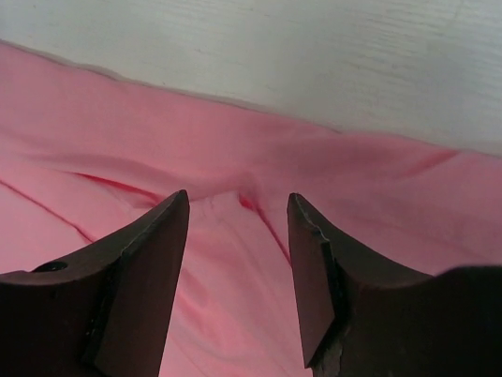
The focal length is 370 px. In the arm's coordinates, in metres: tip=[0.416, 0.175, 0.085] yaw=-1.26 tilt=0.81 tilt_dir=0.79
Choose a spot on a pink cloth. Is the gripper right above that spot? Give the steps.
Pink cloth: at (66, 151)
Spot straight below the gripper: (292, 169)
Error right in the picture ≈ -0.185 m
Error up in the picture ≈ -0.005 m (as if seen from straight overhead; perspective puts the point's pixel above the landing spot)
Picture right, in the arm's axes = (cos(yaw), sin(yaw)) = (cos(-1.26), sin(-1.26)) = (0.306, -0.952)
Picture up, in the arm's axes = (-sin(yaw), cos(yaw)) = (0.952, 0.306)
Move = error right · picture right + error up · picture up = -0.185 · (0.306, -0.952) + (-0.005) · (0.952, 0.306) = (-0.061, 0.175) m
New position = tip + move = (0.416, 0.175) + (-0.061, 0.175) = (0.355, 0.350) m
Distance to move = √((-0.061)² + 0.175²) = 0.185 m
Lined up (within 0.02 m)? 0.185 ≥ 0.02, so no
